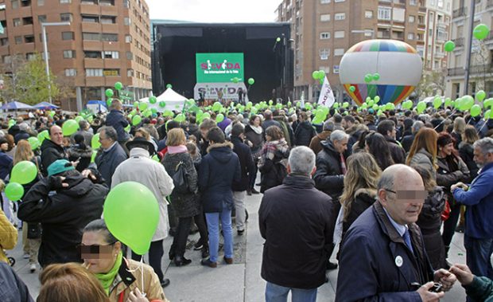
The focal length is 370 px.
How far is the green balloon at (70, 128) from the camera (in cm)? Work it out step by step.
Edge pixels: (61, 127), (79, 127)
Actual size ≈ 27.1 cm
Size in pixels = 79 − 61 = 18 px
Distance = focal length × actual size / size in pixels = 370 × 27.1 / 18 = 557.1 cm
